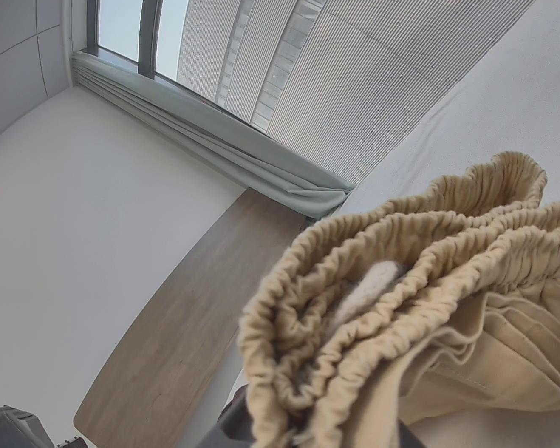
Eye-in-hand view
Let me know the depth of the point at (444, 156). The point at (444, 156) sits about 37.6 centimeters away.
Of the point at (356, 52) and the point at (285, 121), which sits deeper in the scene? The point at (285, 121) is further away.
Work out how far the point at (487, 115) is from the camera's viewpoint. Depth: 28.4 centimeters.
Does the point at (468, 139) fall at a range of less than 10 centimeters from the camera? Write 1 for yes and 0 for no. 0
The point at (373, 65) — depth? The camera is 73.6 centimeters from the point at (373, 65).
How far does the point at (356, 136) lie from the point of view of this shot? Estimated at 96.0 centimeters.
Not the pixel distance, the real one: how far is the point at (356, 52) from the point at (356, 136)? My estimate is 36.6 centimeters.
